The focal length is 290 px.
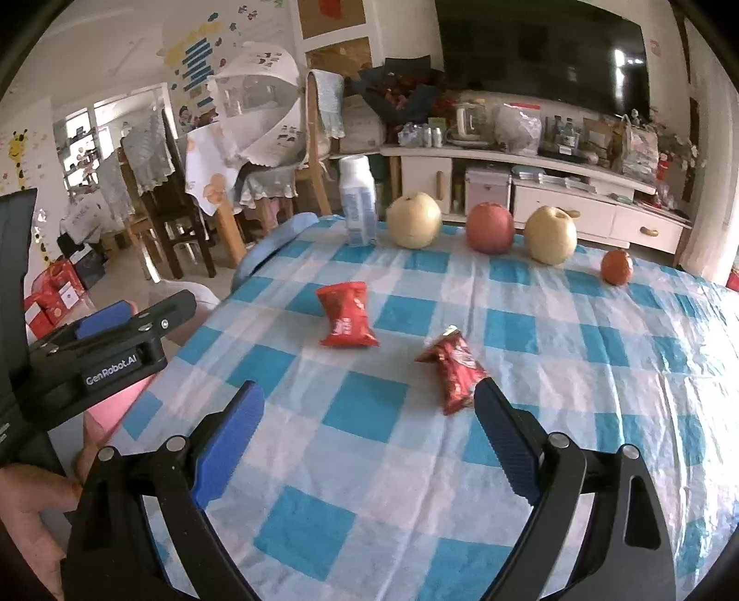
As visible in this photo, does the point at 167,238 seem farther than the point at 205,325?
Yes

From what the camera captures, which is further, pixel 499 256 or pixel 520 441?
pixel 499 256

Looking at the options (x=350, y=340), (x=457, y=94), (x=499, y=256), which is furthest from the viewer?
(x=457, y=94)

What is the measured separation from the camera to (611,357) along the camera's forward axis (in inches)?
8.08

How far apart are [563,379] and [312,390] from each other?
0.723ft

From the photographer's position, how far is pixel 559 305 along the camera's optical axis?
10.76 inches

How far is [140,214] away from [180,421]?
1690 millimetres

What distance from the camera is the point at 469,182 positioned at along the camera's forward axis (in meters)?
1.15

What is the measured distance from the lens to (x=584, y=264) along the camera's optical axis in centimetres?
32.9

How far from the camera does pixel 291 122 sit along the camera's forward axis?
1039 mm

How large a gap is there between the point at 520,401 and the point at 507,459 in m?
0.14

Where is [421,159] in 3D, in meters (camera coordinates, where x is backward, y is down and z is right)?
(-1.190, -0.682, 0.233)

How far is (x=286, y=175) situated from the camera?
1.26m

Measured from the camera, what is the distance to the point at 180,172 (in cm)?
95.2

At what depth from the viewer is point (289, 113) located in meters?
1.00

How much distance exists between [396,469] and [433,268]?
0.25 m

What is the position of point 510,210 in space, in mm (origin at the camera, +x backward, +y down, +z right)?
(-1178, -453, 654)
